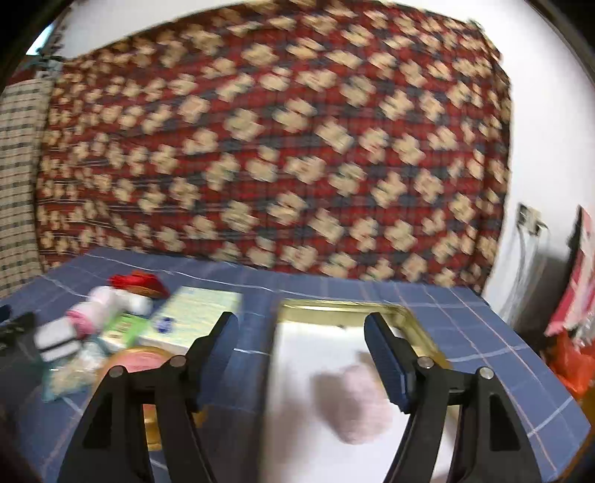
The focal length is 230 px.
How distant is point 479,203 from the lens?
477 millimetres

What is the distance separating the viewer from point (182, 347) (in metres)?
0.20

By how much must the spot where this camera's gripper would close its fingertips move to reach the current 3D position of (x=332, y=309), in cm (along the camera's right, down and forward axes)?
(4.7, 4.3, 20.2)

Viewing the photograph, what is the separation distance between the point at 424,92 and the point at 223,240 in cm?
62.4

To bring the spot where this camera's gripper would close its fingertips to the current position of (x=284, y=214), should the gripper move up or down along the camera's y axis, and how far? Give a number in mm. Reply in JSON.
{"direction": "up", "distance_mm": 128}

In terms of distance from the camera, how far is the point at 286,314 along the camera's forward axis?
32.8 cm

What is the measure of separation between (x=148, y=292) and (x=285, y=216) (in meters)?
0.32

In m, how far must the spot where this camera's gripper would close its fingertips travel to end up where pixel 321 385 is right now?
0.15

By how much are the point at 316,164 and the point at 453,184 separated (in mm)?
348

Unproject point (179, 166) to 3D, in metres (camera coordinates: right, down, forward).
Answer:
(-0.280, -0.207, 0.445)

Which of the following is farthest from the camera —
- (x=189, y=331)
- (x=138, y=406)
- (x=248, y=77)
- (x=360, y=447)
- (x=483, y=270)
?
(x=483, y=270)

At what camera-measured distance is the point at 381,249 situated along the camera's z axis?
0.53m

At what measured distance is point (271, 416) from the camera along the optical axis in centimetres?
18.5

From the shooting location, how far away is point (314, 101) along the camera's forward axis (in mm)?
401

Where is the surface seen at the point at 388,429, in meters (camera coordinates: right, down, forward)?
(0.087, 0.171, 0.164)

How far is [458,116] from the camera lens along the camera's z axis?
397 mm

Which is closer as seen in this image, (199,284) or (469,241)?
(199,284)

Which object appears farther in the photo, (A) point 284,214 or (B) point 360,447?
(A) point 284,214

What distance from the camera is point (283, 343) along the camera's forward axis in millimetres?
296

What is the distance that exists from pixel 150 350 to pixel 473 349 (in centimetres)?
47.1

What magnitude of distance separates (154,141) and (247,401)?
0.57 meters

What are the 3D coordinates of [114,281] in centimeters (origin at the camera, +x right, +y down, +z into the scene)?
(-32.8, 4.4, 30.2)

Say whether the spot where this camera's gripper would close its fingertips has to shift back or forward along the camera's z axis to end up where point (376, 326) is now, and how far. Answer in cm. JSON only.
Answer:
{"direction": "back", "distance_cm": 3.0}

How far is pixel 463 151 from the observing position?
0.43 metres

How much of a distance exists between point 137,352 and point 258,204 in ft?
1.27

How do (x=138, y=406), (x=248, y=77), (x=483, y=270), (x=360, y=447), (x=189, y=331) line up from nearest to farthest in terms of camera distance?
(x=138, y=406) < (x=360, y=447) < (x=189, y=331) < (x=248, y=77) < (x=483, y=270)

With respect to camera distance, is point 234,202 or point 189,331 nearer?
point 189,331
